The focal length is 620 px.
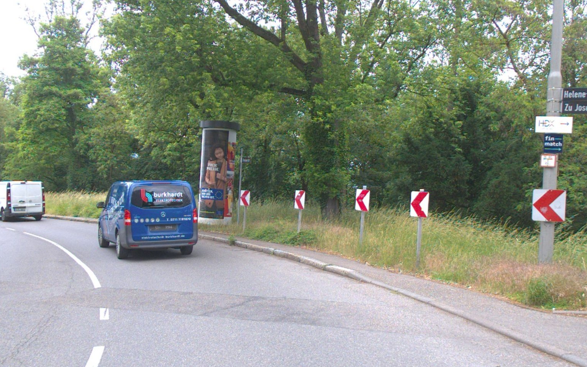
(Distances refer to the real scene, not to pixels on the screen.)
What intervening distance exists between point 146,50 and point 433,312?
13394 millimetres

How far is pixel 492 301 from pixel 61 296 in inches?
268

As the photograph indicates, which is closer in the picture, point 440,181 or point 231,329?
point 231,329

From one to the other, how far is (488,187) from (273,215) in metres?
7.95

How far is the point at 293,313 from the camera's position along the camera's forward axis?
8262mm

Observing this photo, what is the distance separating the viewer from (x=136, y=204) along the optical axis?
14.3 metres

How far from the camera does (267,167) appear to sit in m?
37.8

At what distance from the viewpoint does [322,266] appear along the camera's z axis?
1302cm

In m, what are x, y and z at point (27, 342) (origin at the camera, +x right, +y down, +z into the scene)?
(-2.97, 1.68, 6.85)

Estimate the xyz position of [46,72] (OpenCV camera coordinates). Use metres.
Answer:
(-18.05, -7.73, 45.24)

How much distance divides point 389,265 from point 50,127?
4180 centimetres

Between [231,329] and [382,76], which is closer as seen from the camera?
[231,329]

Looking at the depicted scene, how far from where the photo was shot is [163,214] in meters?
14.5

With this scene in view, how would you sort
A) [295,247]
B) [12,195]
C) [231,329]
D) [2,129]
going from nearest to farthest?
[231,329], [295,247], [12,195], [2,129]

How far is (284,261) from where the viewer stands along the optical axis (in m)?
14.1

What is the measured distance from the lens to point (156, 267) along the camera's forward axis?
44.4ft

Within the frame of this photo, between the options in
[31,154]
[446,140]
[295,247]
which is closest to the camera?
[295,247]

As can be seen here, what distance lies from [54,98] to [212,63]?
26.7 metres

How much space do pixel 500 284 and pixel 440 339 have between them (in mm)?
3782

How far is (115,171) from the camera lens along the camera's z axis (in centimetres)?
4848

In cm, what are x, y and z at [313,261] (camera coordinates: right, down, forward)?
(44, 163, 1346)

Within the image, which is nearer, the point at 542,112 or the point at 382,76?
the point at 542,112

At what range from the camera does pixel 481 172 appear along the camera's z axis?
68.5 ft
